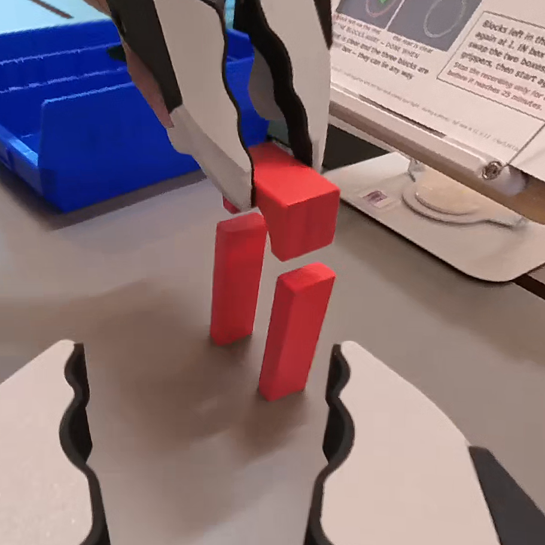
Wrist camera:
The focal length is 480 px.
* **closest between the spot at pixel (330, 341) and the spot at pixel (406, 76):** the spot at pixel (330, 341)
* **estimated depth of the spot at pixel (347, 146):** 26 in
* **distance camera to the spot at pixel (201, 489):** 10 in
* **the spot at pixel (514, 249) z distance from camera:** 19 in
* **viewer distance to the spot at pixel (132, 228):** 18 in
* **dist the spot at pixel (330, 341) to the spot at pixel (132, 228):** 9 in
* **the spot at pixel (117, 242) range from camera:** 17 in
